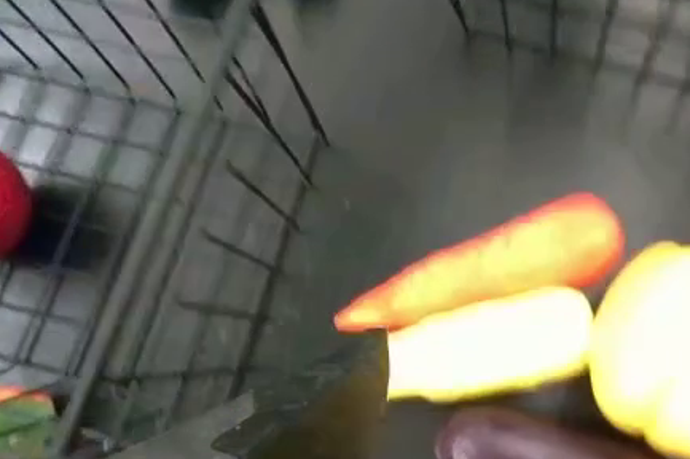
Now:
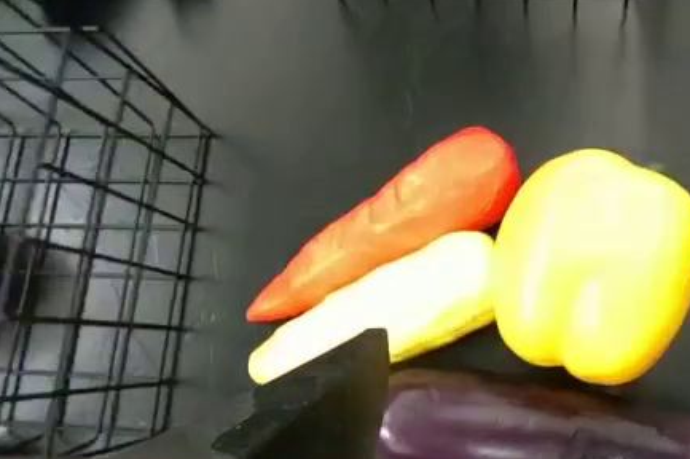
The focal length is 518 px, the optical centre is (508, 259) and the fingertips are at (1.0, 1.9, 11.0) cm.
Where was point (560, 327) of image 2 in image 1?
[655, 403]
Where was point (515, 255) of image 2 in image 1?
[618, 325]
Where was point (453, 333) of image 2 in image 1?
[544, 382]
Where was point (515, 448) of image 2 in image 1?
out of view
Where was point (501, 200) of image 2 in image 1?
[605, 267]
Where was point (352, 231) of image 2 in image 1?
[459, 265]
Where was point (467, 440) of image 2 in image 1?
out of view
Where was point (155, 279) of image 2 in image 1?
[245, 266]
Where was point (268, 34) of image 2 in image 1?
[389, 57]
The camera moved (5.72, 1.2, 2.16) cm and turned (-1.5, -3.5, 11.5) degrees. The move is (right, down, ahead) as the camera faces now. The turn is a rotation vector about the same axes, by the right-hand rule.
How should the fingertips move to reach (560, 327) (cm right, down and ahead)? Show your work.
Same point in image 1: (655, 403)
Lens distortion: small
With the camera's turn undone = (655, 403) rotated by (1.5, 3.5, -11.5) degrees = (714, 356)
Parallax in x = 714 - 560 = 154 px
Pixels from centre = 714 - 508 = 206 px
Depth = (focal length * move right - pixels from centre * move ahead) / parallax = (518 * 5.72 - 206 * 2.16) / 154 = (2962.96 - 444.96) / 154 = 2518 / 154 = 16.4 cm
Right of the camera = (x - centre x) * depth / focal length = (560 - 508) * 16.4 / 518 = 1.6 cm
Down from the camera = (y - centre y) * depth / focal length = (327 - 259) * 16.4 / 518 = 2.2 cm
From the fingertips = (right, down, depth) - fingertips = (1.6, 2.2, 16.4) - (1.0, 1.9, 11.0) = (0.6, 0.3, 5.4) cm
Between the fingers? no
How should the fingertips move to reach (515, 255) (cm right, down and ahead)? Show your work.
Same point in image 1: (618, 325)
Lens distortion: small
With the camera's turn undone = (618, 325) rotated by (1.5, 3.5, -11.5) degrees = (661, 286)
Parallax in x = 661 - 515 = 146 px
Pixels from centre = 661 - 508 = 153 px
Depth = (focal length * move right - pixels from centre * move ahead) / parallax = (518 * 5.72 - 153 * 2.16) / 146 = (2962.96 - 330.48) / 146 = 2632.48 / 146 = 18.0 cm
Right of the camera = (x - centre x) * depth / focal length = (515 - 508) * 18.0 / 518 = 0.2 cm
Down from the camera = (y - centre y) * depth / focal length = (255 - 259) * 18.0 / 518 = -0.1 cm
From the fingertips = (right, down, depth) - fingertips = (0.2, -0.1, 18.0) - (1.0, 1.9, 11.0) = (-0.8, -2.0, 7.0) cm
Between the fingers? no
